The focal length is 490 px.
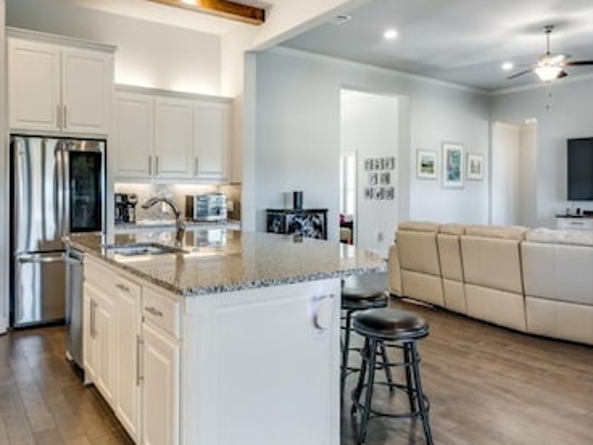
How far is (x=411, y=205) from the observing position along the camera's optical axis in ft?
26.2

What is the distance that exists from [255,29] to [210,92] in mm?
984

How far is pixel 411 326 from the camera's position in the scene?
2439 millimetres

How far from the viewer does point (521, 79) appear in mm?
8085

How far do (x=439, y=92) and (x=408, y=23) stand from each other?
10.2 feet

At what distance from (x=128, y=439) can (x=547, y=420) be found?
222 cm

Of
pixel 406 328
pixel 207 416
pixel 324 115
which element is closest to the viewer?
pixel 207 416

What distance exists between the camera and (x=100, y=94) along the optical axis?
4.62 m

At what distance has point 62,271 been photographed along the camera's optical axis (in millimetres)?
4396

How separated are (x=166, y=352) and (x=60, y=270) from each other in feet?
9.82

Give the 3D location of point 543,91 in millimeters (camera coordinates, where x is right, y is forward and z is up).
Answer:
(4173, 8265, 2244)

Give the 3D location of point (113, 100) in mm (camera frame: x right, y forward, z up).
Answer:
(-1814, 4694, 1213)

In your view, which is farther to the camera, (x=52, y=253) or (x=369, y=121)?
(x=369, y=121)

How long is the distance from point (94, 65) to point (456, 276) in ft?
13.3

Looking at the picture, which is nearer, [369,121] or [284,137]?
[284,137]

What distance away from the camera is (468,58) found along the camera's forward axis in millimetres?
6791

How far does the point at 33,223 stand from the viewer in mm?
4219

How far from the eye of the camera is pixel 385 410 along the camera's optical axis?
2840 mm

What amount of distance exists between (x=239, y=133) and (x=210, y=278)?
4.03 m

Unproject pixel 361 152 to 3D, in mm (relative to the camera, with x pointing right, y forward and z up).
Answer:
(1213, 9117, 1338)

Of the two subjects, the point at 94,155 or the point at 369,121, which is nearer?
the point at 94,155

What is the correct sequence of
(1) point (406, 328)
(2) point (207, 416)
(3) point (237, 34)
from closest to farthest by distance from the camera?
(2) point (207, 416) → (1) point (406, 328) → (3) point (237, 34)

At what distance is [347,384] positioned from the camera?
10.7 feet
